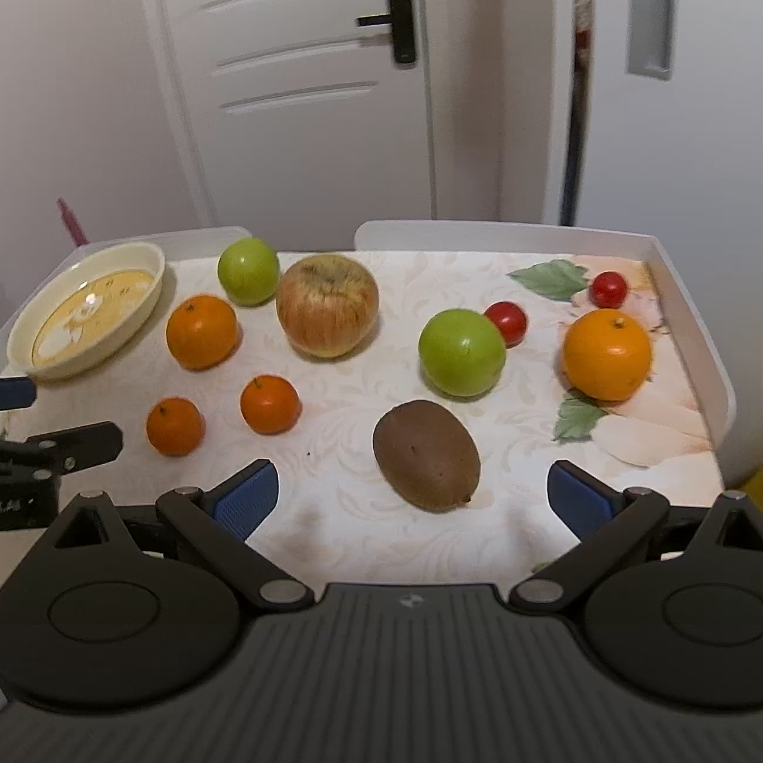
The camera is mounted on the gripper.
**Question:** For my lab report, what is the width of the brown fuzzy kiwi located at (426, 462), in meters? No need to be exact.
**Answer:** 0.06 meters.

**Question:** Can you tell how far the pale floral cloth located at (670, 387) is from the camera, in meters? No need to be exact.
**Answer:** 0.25 meters.

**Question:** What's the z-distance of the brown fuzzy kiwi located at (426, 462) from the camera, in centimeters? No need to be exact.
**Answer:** 20 centimeters.

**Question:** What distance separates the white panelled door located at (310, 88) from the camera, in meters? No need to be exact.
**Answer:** 0.93 meters.

